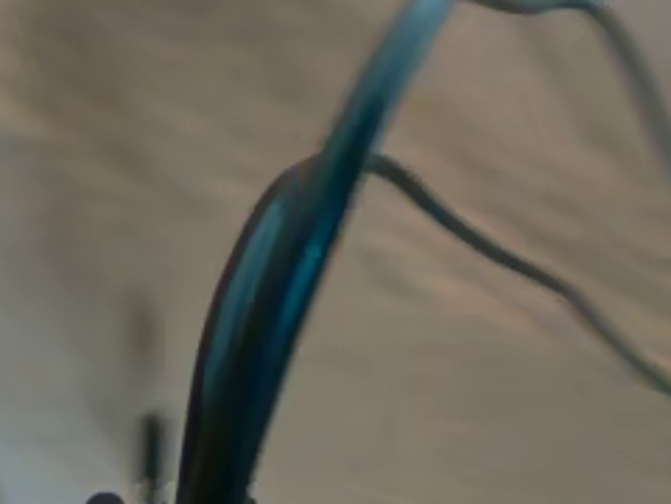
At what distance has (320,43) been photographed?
1.218 ft

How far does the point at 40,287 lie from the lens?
12.43 inches

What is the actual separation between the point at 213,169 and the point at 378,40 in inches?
3.57

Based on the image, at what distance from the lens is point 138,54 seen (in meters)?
0.336

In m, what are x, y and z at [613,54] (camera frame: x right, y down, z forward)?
(0.123, -0.090, 0.438)

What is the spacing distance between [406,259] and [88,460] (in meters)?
0.151

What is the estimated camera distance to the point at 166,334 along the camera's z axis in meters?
0.336

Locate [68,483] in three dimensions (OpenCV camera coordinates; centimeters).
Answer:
(-9.6, 8.3, 31.7)

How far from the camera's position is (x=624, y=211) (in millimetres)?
436

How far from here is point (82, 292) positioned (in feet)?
1.058

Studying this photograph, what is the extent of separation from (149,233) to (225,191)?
0.035 m

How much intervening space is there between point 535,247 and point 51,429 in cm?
21.9

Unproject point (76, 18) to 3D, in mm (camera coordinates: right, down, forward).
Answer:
(-96, -87, 326)

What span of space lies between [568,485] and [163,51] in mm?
251

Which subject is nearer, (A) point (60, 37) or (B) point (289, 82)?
(A) point (60, 37)

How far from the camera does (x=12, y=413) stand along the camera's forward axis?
30.9 cm

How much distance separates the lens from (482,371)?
398mm

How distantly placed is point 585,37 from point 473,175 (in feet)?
0.291

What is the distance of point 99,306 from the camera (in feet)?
1.066

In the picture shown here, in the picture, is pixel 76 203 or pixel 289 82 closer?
pixel 76 203

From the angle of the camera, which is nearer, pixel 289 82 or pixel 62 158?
pixel 62 158
